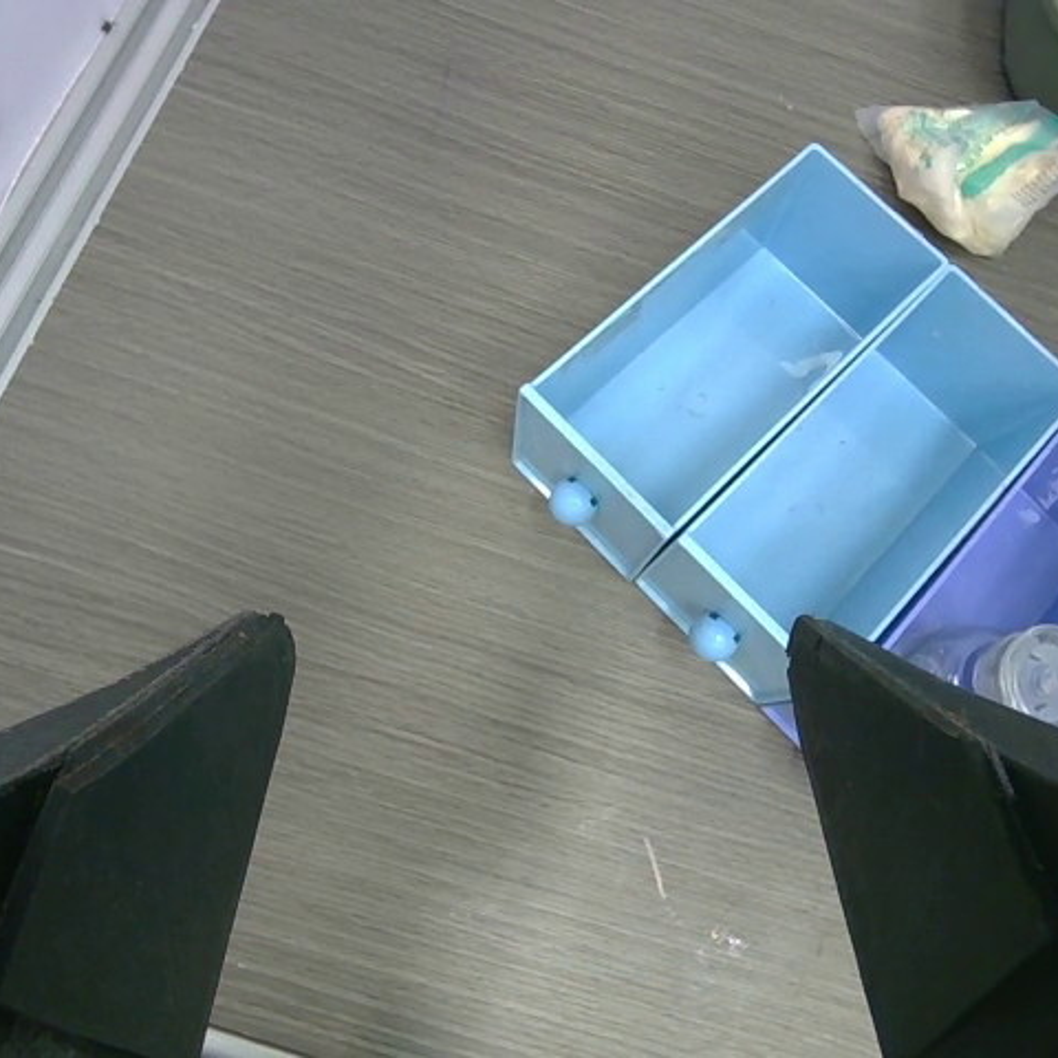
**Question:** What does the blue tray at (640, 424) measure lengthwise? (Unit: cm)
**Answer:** Judging from the image, the blue tray at (640, 424) is about 18.3 cm long.

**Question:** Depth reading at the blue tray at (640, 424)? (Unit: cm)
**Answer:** The z-distance from the camera to the blue tray at (640, 424) is 38.2 cm.

